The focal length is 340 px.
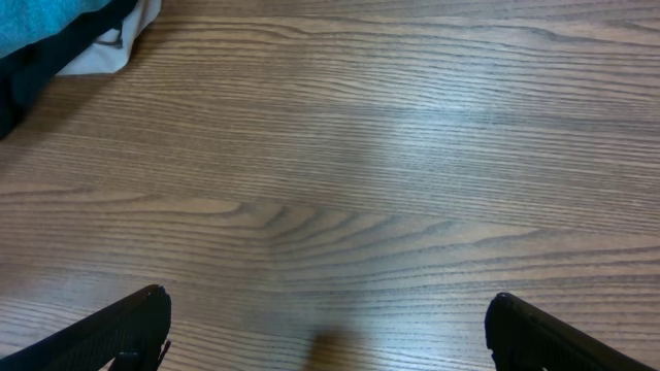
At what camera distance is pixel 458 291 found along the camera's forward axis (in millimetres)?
282

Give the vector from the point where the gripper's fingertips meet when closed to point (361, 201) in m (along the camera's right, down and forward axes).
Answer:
(0.026, -0.021, 0.191)

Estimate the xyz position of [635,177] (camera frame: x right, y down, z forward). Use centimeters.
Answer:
(23.7, -0.7, 25.8)

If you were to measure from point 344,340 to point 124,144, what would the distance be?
27.1cm

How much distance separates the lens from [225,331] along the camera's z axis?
312 millimetres

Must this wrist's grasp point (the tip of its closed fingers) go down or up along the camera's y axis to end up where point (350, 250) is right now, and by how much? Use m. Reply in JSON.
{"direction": "down", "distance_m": 0.022}

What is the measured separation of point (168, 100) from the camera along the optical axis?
0.985ft

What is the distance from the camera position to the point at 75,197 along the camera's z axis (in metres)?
0.32

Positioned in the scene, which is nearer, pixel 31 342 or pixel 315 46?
pixel 315 46

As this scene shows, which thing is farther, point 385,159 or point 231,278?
point 231,278

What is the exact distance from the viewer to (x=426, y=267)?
0.932 ft

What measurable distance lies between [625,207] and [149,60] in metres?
0.42

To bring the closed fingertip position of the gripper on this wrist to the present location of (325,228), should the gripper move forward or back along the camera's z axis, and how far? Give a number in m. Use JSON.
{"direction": "forward", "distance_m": 0.197}

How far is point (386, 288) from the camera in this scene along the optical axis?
0.951ft

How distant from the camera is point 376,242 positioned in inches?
11.32

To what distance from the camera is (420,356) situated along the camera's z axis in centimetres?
29.1

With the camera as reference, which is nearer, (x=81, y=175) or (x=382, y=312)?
(x=382, y=312)

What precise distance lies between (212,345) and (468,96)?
319mm

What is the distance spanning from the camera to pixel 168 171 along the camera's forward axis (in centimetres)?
30.6

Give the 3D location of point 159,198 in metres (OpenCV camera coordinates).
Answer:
(-0.160, 0.011, 0.309)

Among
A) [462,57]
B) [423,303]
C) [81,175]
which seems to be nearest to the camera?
[462,57]

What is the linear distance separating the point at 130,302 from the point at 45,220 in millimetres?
341

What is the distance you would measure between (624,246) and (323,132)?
25.8cm

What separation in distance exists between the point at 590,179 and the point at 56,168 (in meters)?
0.47

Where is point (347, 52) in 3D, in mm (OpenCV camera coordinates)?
(13, -112, 277)

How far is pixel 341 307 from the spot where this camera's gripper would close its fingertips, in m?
0.21

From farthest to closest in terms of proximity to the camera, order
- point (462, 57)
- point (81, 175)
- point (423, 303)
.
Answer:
point (81, 175) → point (423, 303) → point (462, 57)
